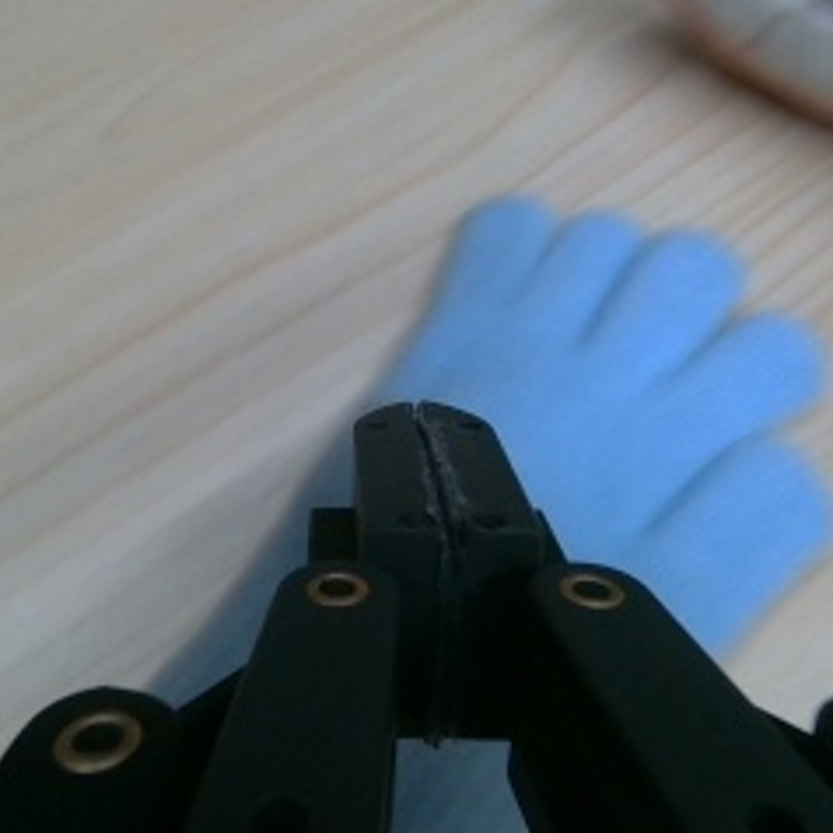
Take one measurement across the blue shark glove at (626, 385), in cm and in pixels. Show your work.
Actual span ~ 9.0 cm
Edge pixels: (453, 246), (824, 544)
Span in pixels = sqrt((824 - 453)**2 + (544 - 246)**2) = 476 px
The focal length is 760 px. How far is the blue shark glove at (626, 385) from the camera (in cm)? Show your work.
Depth = focal length * actual span / span in pixels = 760 * 9.0 / 476 = 14.4 cm
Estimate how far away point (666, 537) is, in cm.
13.4
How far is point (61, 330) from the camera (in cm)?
15.2
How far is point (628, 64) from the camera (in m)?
0.184
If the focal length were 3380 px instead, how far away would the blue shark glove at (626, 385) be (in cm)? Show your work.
Depth = focal length * actual span / span in pixels = 3380 * 9.0 / 476 = 63.9 cm
